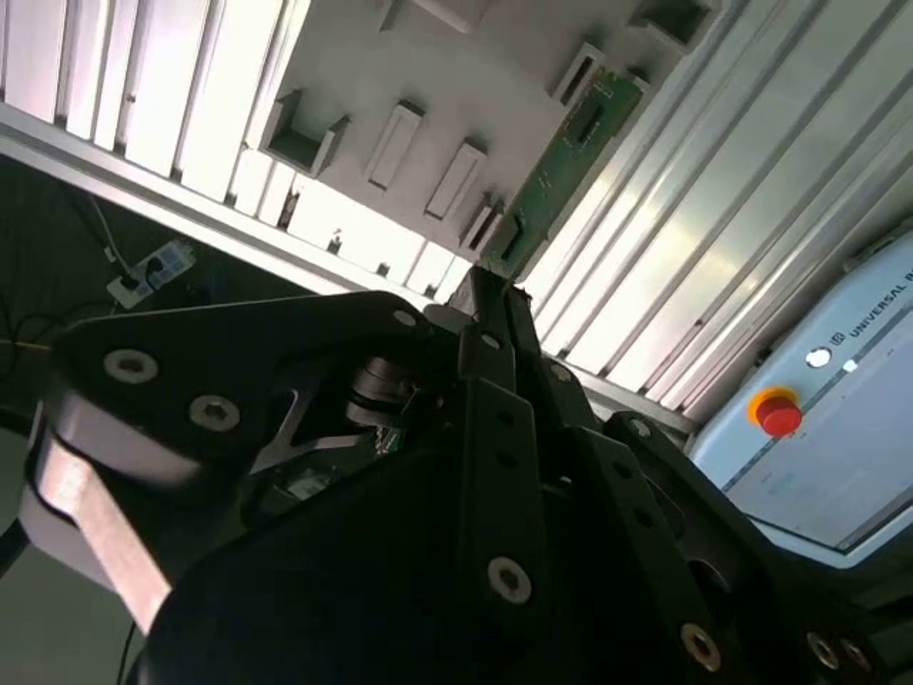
**If the gripper is at the image centre, which way, right or left, must it move in the image to reach the red button located at (778,414)?**
right

**Because of the green board located at (594,122), which side of the frame is the safe lane, right or left?**
left

